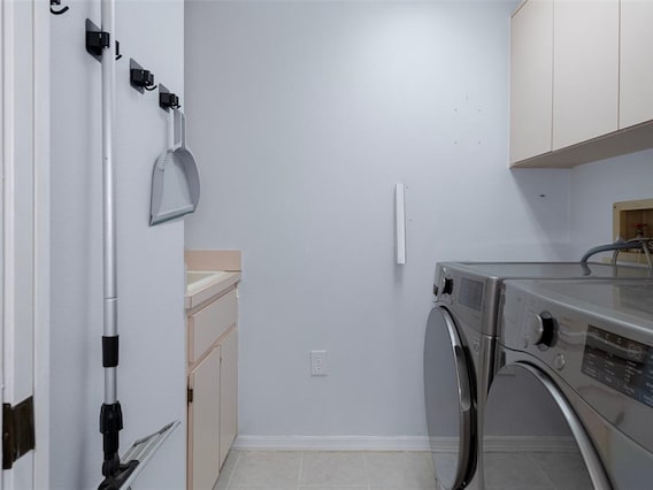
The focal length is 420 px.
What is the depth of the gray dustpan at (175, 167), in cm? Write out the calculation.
Edge pixels: (178, 109), (174, 219)
Actual size ~ 29.4 cm
Size in the image = sqrt((178 - 174)**2 + (219 - 109)**2) = 110 px
Depth = focal length * actual size / size in the image = 420 * 29.4 / 110 = 112.3 cm
